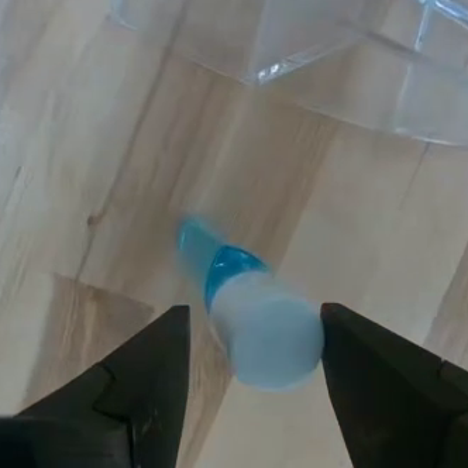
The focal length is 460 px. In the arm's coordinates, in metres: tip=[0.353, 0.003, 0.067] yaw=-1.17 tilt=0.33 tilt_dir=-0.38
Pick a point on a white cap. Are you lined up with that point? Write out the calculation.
White cap: at (265, 340)
Spot straight below the gripper: (260, 323)
Error right in the image ≈ -0.002 m
Error up in the image ≈ 0.000 m
Image right, in the arm's axes = (cos(yaw), sin(yaw)) = (cos(-1.17), sin(-1.17)) = (0.390, -0.921)
Image up, in the arm's axes = (-sin(yaw), cos(yaw)) = (0.921, 0.390)
Move = error right × image right + error up × image up = -0.002 × (0.390, -0.921) + 0.000 × (0.921, 0.390) = (-0.001, 0.002) m
Goal = tip + move = (0.353, 0.003) + (-0.001, 0.002) = (0.352, 0.005) m
Distance to move = √((-0.001)² + 0.002²) = 0.002 m
Lined up (within 0.02 m)? 0.002 < 0.02, so yes
